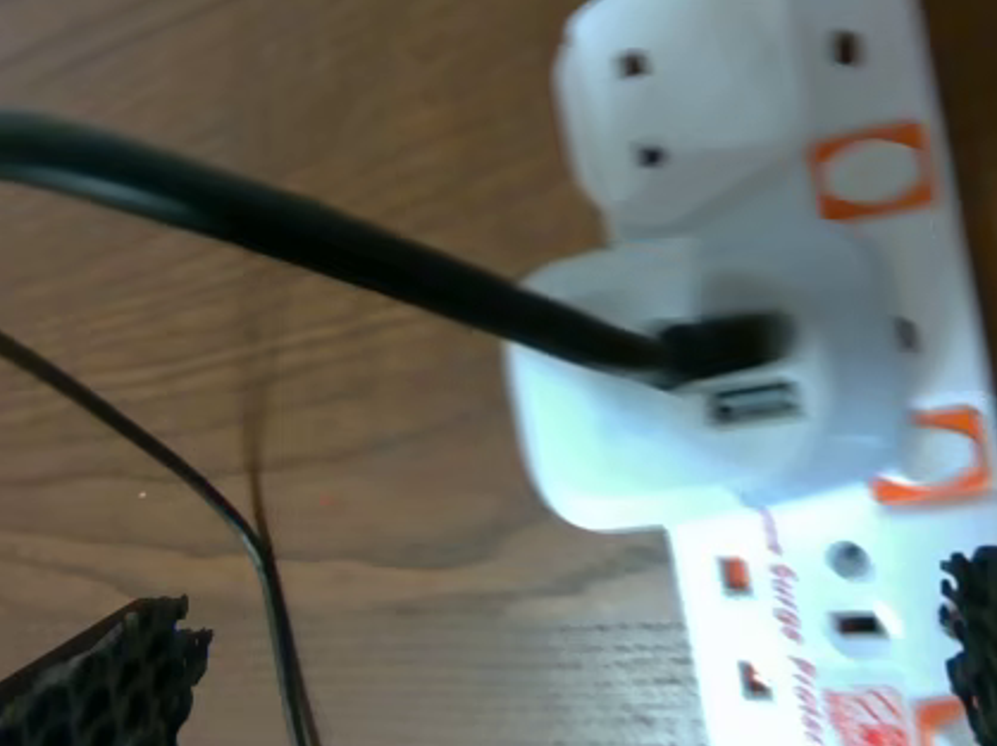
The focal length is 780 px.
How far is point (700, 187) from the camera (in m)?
0.154
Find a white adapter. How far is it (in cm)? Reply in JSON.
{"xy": [816, 470], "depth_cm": 12.3}
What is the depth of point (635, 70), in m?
0.159
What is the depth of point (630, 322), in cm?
13.3
